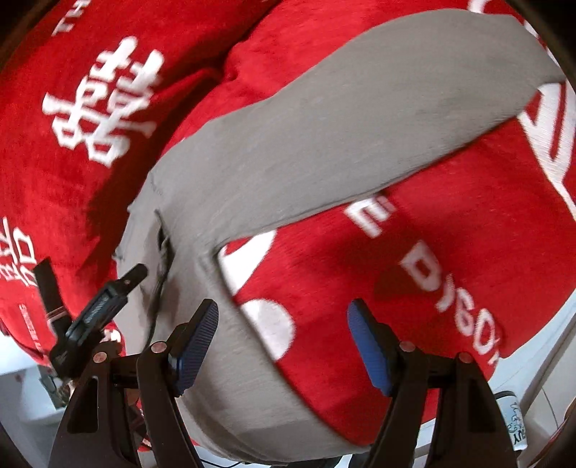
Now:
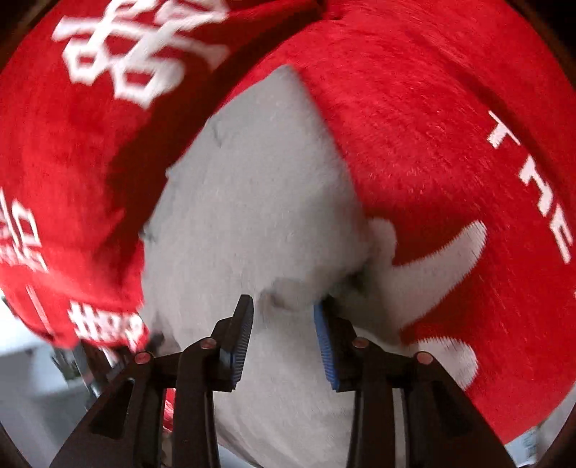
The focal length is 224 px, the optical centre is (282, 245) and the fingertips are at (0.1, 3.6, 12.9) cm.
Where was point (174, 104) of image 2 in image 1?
[126, 165]
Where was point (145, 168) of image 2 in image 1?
[113, 207]
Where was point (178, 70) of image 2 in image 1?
[126, 141]
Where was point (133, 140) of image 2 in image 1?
[103, 188]
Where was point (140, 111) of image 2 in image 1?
[105, 169]
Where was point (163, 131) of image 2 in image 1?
[122, 181]
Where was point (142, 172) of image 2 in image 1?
[110, 210]
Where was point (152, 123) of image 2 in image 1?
[113, 177]
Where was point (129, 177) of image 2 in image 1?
[102, 213]
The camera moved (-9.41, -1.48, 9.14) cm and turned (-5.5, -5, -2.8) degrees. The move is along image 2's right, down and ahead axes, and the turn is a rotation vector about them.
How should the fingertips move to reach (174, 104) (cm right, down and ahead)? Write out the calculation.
Same point in image 1: (126, 165)
Lens distortion: too large to triangulate
Estimated depth ≈ 17.4 cm
Right of the camera ≈ -10.9 cm
Down from the camera ≈ -14.2 cm
Offset = (right, down, depth) - fingertips = (-10.9, -14.2, 17.4) - (0.1, 3.6, 12.9) = (-11.0, -17.8, 4.5) cm
Would closing now pinch that exact spot? no
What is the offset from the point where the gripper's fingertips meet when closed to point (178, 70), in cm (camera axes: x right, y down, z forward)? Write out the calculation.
Same point in image 1: (126, 141)
Lens distortion: too large to triangulate
Estimated depth ≈ 14.0 cm
Right of the camera ≈ -9.4 cm
Down from the camera ≈ -16.0 cm
Offset = (right, down, depth) - fingertips = (-9.4, -16.0, 14.0) - (0.1, 3.6, 12.9) = (-9.5, -19.6, 1.1) cm
Would closing now pinch that exact spot? no
